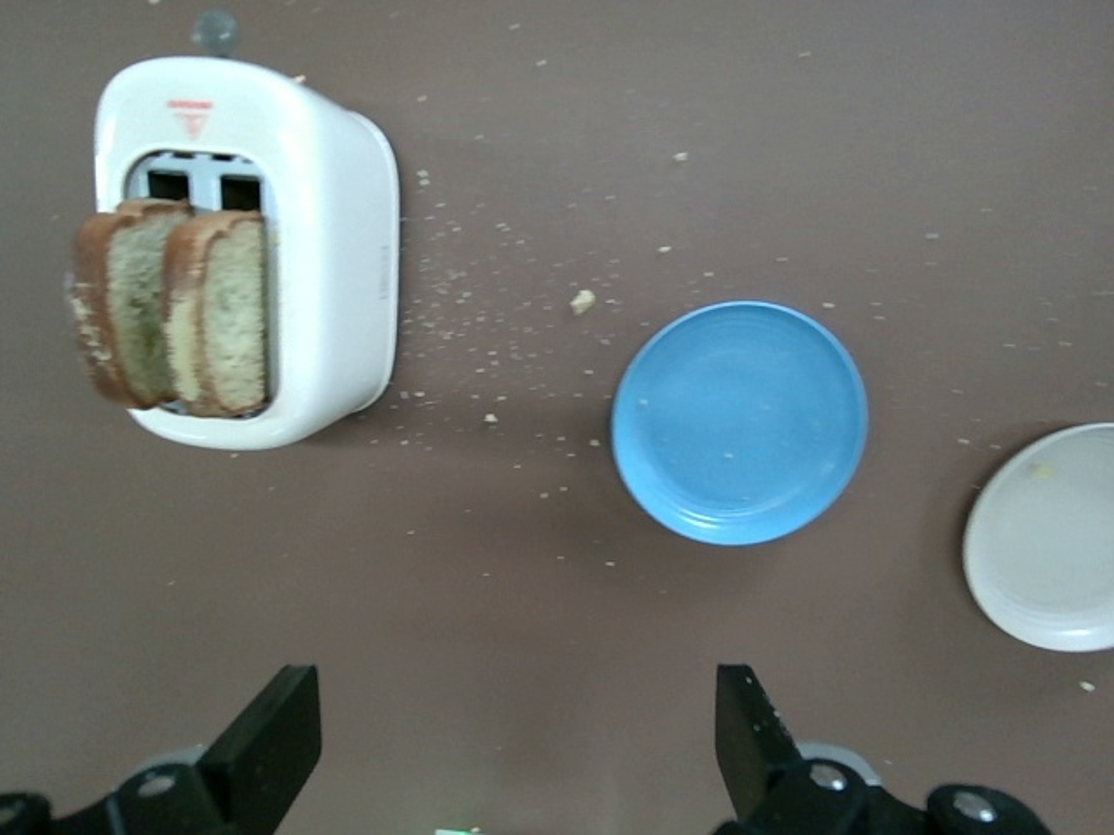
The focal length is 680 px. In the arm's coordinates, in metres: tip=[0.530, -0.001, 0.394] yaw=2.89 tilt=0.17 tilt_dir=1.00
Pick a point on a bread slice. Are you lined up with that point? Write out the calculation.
Bread slice: pixel (114, 291)
Going straight down, the gripper lands at: (575, 377)
Gap right in the picture ≈ -0.217 m
Gap up in the picture ≈ 0.088 m
Picture right, in the arm's axes = (cos(yaw), sin(yaw)) = (cos(2.89), sin(2.89)) = (-0.969, 0.249)
Picture up, in the arm's axes = (-sin(yaw), cos(yaw)) = (-0.249, -0.969)
Move = gap right × picture right + gap up × picture up = -0.217 × (-0.969, 0.249) + 0.088 × (-0.249, -0.969) = (0.188, -0.139) m
Goal = tip + move = (0.530, -0.001) + (0.188, -0.139) = (0.718, -0.140) m
Length of the move = √(0.188² + (-0.139)²) = 0.234 m
Lined up (within 0.02 m)? 0.234 ≥ 0.02, so no
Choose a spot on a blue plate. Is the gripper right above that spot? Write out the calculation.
Blue plate: pixel (740, 407)
Going straight down, the gripper lands at: (575, 377)
Gap right in the picture ≈ 0.133 m
Gap up in the picture ≈ -0.026 m
Picture right, in the arm's axes = (cos(yaw), sin(yaw)) = (cos(2.89), sin(2.89)) = (-0.969, 0.249)
Picture up, in the arm's axes = (-sin(yaw), cos(yaw)) = (-0.249, -0.969)
Move = gap right × picture right + gap up × picture up = 0.133 × (-0.969, 0.249) + (-0.026) × (-0.249, -0.969) = (-0.122, 0.058) m
Goal = tip + move = (0.530, -0.001) + (-0.122, 0.058) = (0.408, 0.057) m
Length of the move = √((-0.122)² + 0.058²) = 0.135 m
Lined up (within 0.02 m)? 0.135 ≥ 0.02, so no
